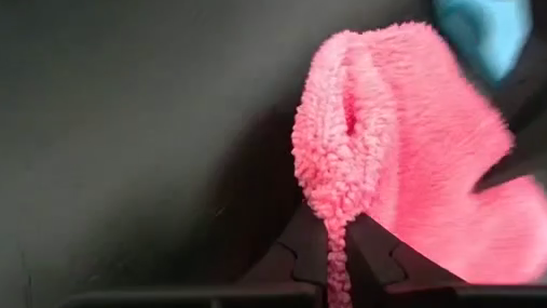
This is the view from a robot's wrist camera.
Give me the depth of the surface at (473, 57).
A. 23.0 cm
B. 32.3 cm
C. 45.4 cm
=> A
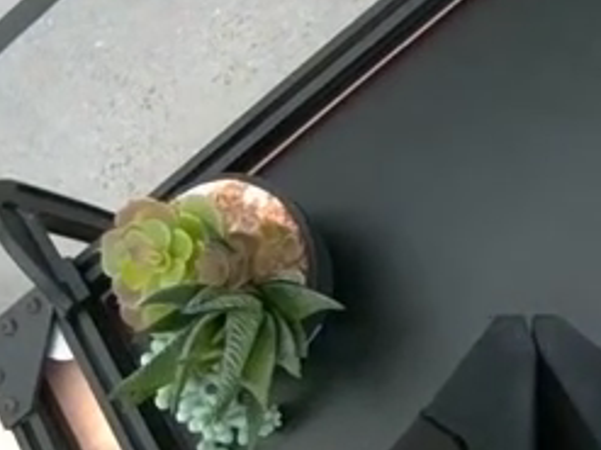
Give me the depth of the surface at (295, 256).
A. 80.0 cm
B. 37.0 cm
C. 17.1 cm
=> B
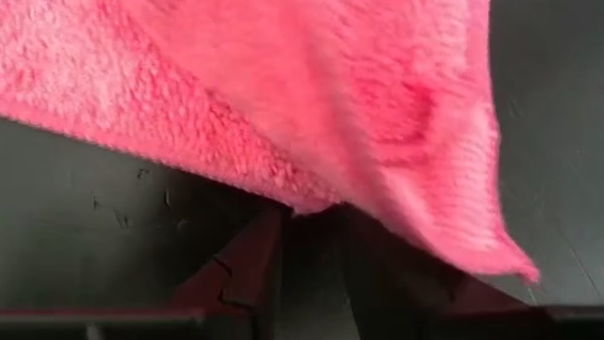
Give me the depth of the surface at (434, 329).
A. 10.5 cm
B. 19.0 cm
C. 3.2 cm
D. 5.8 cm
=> D
